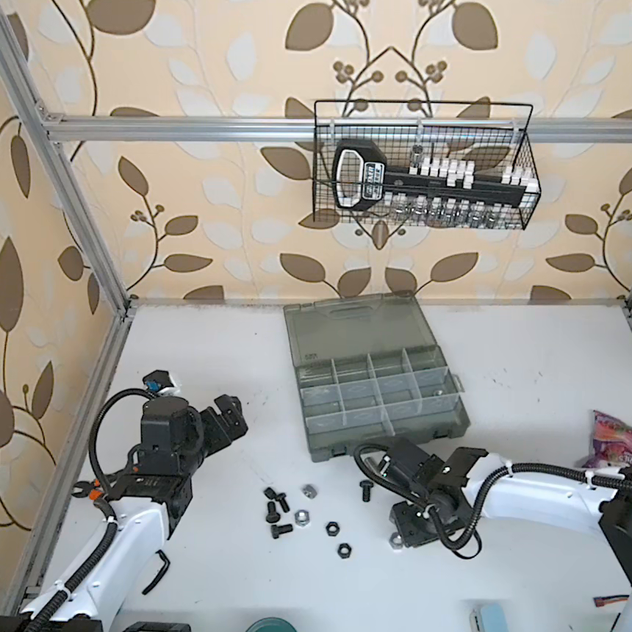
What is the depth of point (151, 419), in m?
0.650
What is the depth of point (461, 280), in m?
1.216
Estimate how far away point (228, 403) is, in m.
0.798
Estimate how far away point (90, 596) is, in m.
0.462
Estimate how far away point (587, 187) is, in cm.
103.6
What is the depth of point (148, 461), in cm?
66.6
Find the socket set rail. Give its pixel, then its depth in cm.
(423, 191), 85.8 cm
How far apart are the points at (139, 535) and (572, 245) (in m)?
0.998
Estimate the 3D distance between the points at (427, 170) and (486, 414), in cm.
47.3
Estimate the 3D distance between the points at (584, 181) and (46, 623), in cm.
106.2
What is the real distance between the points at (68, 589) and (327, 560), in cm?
49.3
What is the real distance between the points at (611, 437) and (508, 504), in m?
0.474
